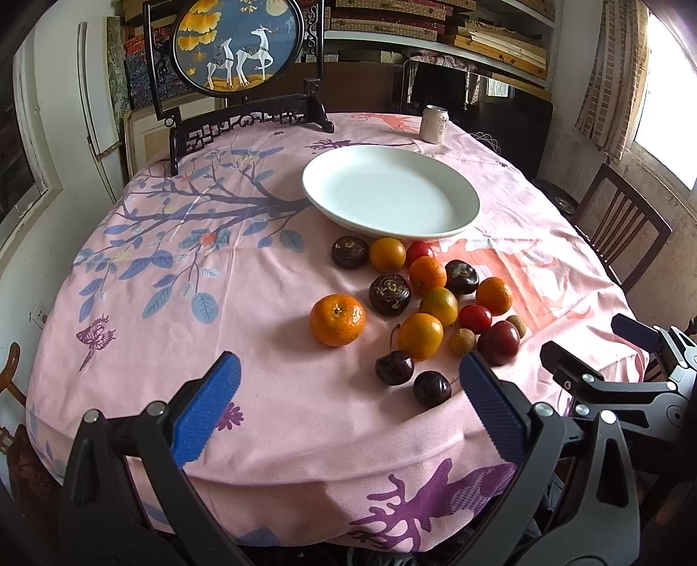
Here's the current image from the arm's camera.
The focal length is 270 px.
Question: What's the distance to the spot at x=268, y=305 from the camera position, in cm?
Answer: 24.5 centimeters from the camera.

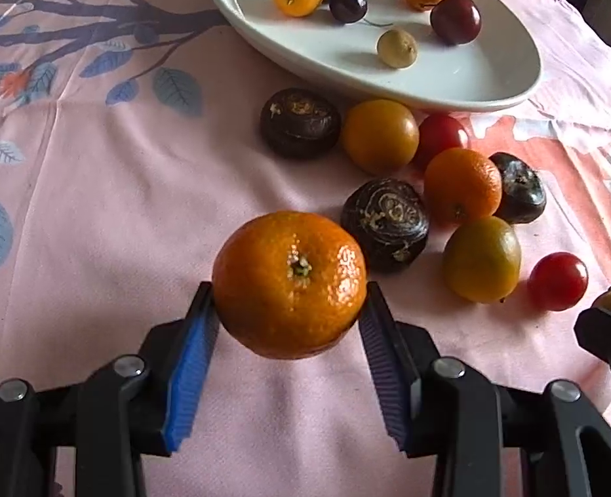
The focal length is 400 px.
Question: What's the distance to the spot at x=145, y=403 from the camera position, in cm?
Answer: 7.4 centimeters from the camera.

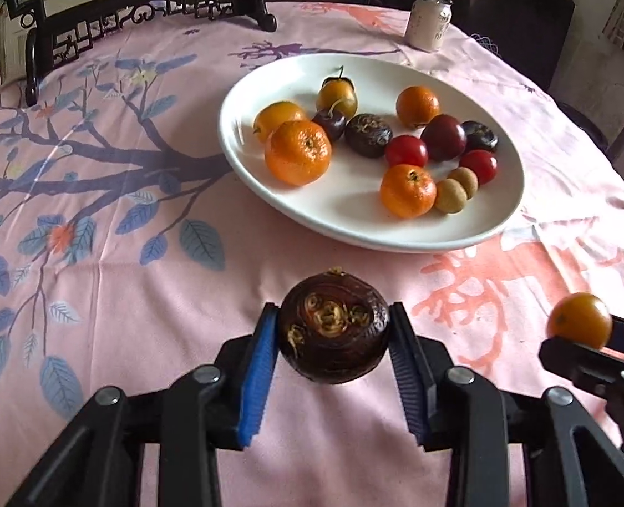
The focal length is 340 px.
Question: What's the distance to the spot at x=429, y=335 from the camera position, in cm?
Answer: 18.7 centimeters from the camera.

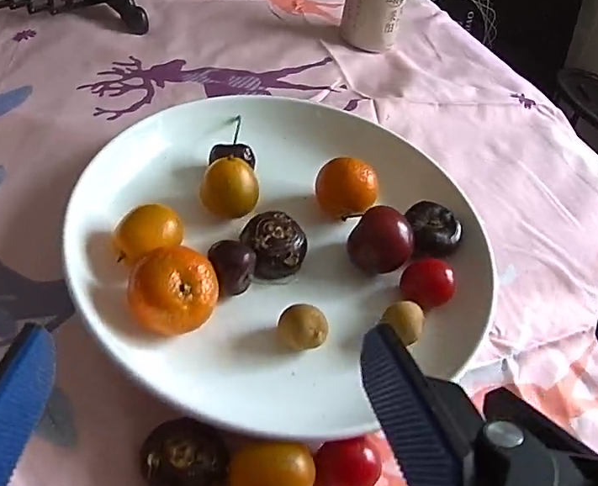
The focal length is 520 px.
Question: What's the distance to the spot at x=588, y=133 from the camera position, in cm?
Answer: 133.5 centimeters from the camera.

